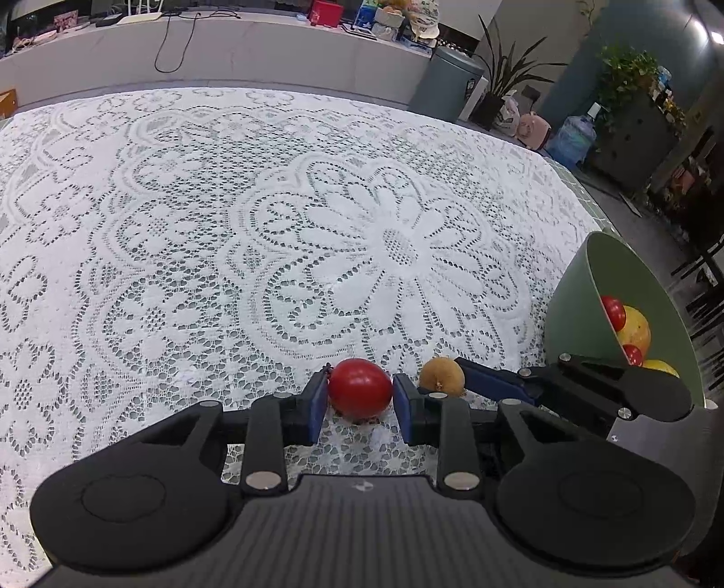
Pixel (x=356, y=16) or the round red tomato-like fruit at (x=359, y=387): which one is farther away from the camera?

pixel (x=356, y=16)

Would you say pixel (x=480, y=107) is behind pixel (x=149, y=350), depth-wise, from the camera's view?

Yes.

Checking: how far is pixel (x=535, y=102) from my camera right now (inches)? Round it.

76

